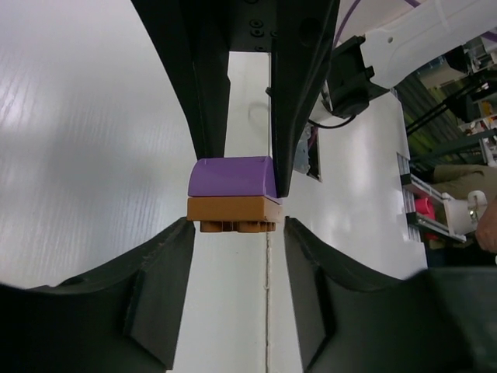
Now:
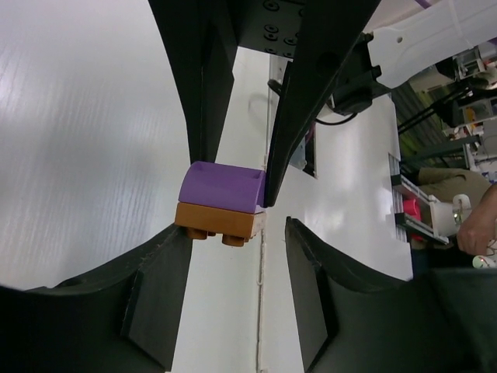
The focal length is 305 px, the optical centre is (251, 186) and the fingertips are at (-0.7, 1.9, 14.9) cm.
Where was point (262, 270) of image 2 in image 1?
[269, 275]
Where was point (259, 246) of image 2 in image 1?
[265, 251]
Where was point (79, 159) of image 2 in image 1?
[86, 173]
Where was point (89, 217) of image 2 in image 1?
[97, 228]
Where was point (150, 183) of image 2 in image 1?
[154, 194]
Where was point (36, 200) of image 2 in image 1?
[47, 213]
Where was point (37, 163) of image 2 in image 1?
[47, 177]
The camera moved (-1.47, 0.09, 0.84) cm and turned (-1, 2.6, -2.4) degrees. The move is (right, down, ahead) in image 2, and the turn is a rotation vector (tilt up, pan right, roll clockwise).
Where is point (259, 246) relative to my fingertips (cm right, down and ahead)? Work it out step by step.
In image 1: (265, 251)
Lens distortion: small, but the parallax is too slight for a reliable depth
Depth ~ 40.4 cm
Right of the camera = (x - centre x) * depth / focal length = (259 - 251) * 40.4 / 305 = 1.1 cm
Down from the camera = (y - centre y) * depth / focal length = (246 - 186) * 40.4 / 305 = 7.9 cm
Offset = (right, down, depth) - fingertips = (1.1, 7.9, 40.4) - (-0.7, 1.9, 14.9) = (1.8, 6.0, 25.5) cm
Would closing now pinch that exact spot? no
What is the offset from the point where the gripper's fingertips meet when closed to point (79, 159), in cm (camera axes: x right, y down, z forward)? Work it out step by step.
In image 1: (86, 173)
Lens distortion: small
With the camera's turn undone = (86, 173) rotated by (1, -2.6, 2.4) degrees = (68, 160)
Parallax in x = 68 - 79 = -11 px
Pixels from centre = 68 - 251 = -183 px
Depth = (focal length * move right - pixels from centre * move ahead) / parallax = (305 * (-1.47) - (-183) * 0.84) / (-11) = (-448.35 - (-153.72)) / (-11) = -294.63 / (-11) = 26.8 cm
Right of the camera = (x - centre x) * depth / focal length = (79 - 251) * 26.8 / 305 = -15.1 cm
Down from the camera = (y - centre y) * depth / focal length = (159 - 186) * 26.8 / 305 = -2.4 cm
Offset = (right, down, depth) - fingertips = (-15.1, -2.4, 26.8) - (-0.7, 1.9, 14.9) = (-14.4, -4.3, 11.9) cm
Would closing now pinch that exact spot? no
